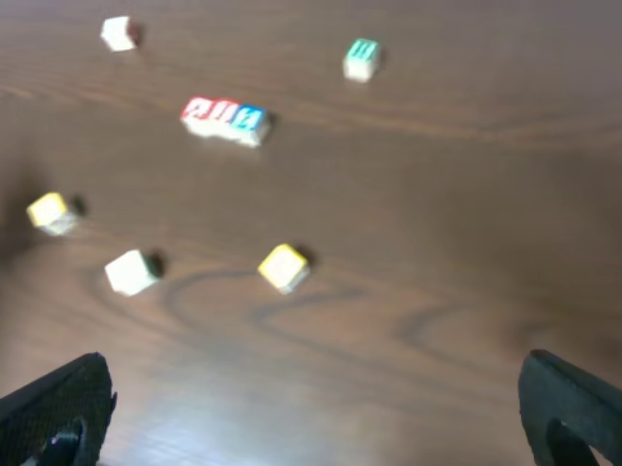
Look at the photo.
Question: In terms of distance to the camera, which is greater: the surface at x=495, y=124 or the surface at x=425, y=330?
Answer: the surface at x=495, y=124

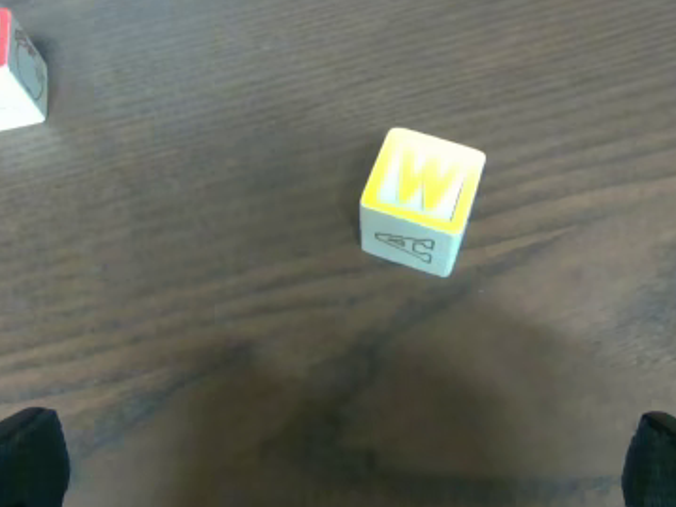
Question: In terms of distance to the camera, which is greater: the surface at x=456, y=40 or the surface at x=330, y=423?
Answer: the surface at x=456, y=40

